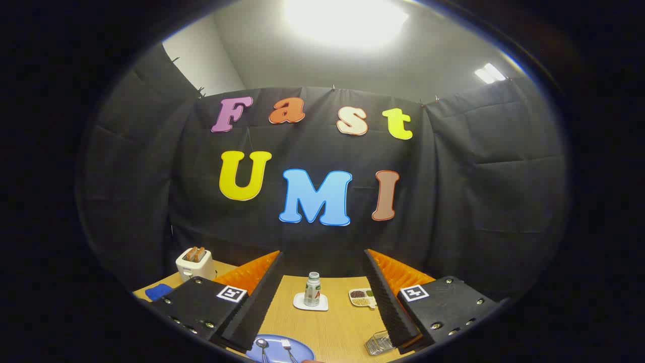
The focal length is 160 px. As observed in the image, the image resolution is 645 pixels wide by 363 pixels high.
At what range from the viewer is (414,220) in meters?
0.803

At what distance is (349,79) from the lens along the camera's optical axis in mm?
1578

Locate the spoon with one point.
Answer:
[262, 346]

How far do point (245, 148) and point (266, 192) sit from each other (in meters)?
0.303

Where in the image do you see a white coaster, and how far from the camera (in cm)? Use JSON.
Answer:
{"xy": [301, 305], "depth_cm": 49.0}

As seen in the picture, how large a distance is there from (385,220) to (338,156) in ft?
1.483

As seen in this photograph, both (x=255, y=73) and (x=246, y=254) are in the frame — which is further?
(x=255, y=73)

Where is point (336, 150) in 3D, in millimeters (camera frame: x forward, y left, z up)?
(824, -49, 218)

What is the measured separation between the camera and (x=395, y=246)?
81.6 cm

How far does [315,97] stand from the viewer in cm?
83.8

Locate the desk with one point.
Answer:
(332, 328)

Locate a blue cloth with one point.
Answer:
(158, 291)

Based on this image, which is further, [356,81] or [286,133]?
[356,81]

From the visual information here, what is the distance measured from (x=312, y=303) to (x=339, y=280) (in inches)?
11.82

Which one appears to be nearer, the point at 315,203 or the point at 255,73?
the point at 315,203

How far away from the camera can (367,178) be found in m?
0.824

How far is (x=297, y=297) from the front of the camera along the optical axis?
55.2 centimetres

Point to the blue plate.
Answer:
(302,350)

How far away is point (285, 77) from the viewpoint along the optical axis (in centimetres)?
159.1

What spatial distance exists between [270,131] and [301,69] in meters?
1.442

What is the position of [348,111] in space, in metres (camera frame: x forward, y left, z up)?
(0.842, -0.123, 0.502)

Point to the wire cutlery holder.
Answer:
(378,343)

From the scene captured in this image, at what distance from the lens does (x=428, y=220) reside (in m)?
0.795
